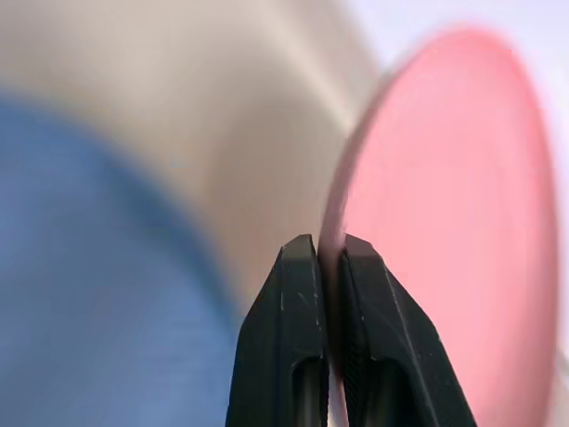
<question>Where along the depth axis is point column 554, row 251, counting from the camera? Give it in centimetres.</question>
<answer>roughly 22.3 cm</answer>
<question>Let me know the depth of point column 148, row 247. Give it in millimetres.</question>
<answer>roughly 146 mm</answer>
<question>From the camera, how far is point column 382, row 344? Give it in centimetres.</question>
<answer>roughly 6.1 cm</answer>
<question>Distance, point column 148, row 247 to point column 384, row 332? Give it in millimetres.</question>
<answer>roughly 109 mm</answer>
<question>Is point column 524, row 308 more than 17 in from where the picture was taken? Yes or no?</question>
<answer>no</answer>
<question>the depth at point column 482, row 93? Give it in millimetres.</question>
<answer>roughly 166 mm</answer>
